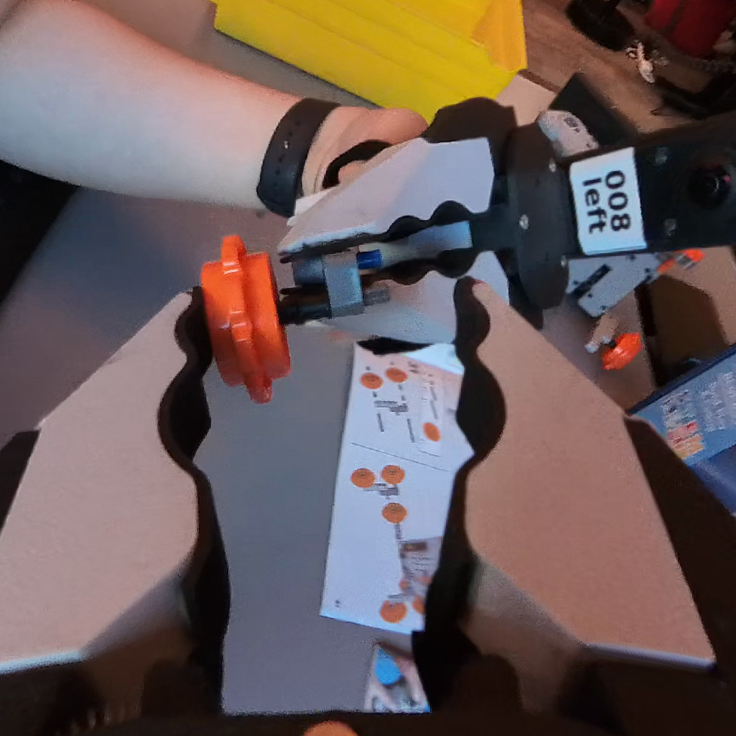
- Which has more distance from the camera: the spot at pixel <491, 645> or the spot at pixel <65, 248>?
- The spot at pixel <65, 248>.
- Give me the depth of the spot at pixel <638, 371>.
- About 55.5 cm.
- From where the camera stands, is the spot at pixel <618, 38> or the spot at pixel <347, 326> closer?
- The spot at pixel <347, 326>.
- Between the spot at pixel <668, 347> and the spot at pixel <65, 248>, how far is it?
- About 52.8 cm.
